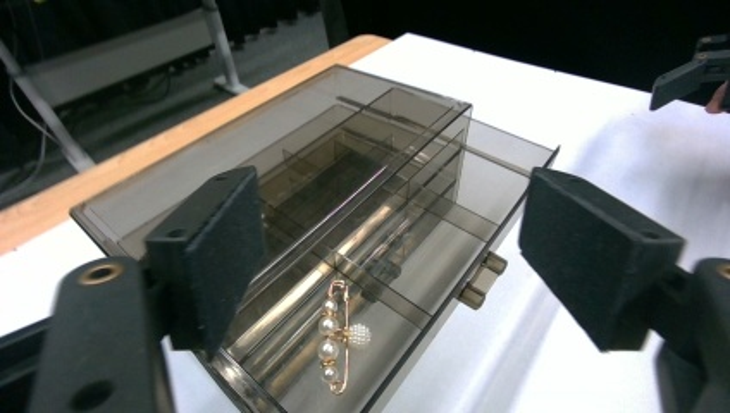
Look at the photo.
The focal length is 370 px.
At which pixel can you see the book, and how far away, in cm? I can't answer that: there isn't a book in the photo.
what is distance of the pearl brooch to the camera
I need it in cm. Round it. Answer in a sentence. I'd estimate 18 cm.
